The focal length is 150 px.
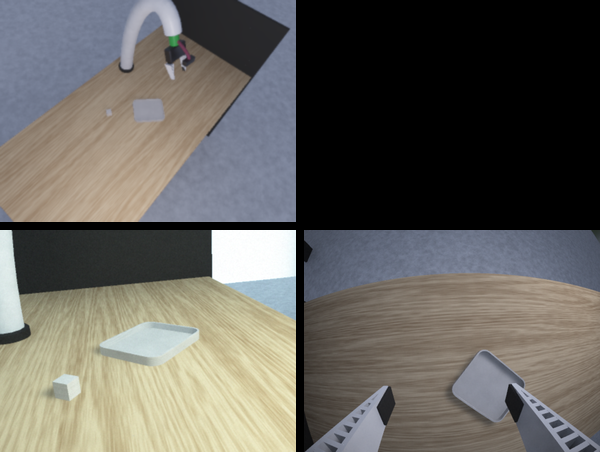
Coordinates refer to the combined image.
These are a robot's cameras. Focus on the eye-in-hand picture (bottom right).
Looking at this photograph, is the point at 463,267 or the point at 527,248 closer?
the point at 463,267

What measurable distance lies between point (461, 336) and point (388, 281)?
25.3 centimetres

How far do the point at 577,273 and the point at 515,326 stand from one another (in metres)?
2.326

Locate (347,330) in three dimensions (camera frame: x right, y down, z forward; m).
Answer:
(-0.289, -0.029, 0.329)

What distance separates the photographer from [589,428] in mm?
341

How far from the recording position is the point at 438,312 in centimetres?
35.4

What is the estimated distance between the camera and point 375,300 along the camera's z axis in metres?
0.346

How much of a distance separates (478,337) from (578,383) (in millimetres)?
409

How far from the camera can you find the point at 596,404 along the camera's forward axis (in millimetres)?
357

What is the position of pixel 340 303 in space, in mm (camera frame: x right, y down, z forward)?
(-332, -111, 337)

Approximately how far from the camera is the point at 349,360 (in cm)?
32.0

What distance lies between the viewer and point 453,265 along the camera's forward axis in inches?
51.66

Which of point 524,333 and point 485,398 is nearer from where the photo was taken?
point 485,398

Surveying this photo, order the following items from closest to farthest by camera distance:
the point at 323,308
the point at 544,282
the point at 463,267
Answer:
1. the point at 323,308
2. the point at 544,282
3. the point at 463,267

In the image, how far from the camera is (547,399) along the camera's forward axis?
0.345m

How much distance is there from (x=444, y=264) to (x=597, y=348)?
1385 mm

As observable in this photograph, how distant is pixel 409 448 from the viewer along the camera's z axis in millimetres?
301

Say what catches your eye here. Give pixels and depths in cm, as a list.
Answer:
- tray [486, 385]: 33.6 cm
